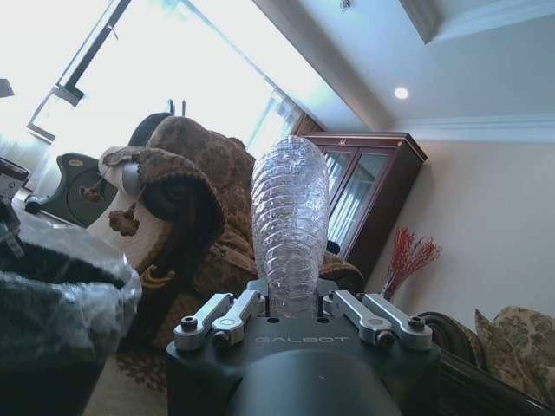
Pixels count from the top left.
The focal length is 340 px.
(1) what depth is the spot at (525, 130) at
Tell me briefly.
Solution: Its depth is about 276 centimeters.
(2) How far is the spot at (450, 99) from me, looking through this camera? Tell me briefly.
Solution: Its depth is about 305 centimeters.
(3) Could you tell me how far apart the spot at (440, 113) and the spot at (519, 137) really are? Tell me briefly.
Solution: Around 76 centimeters.
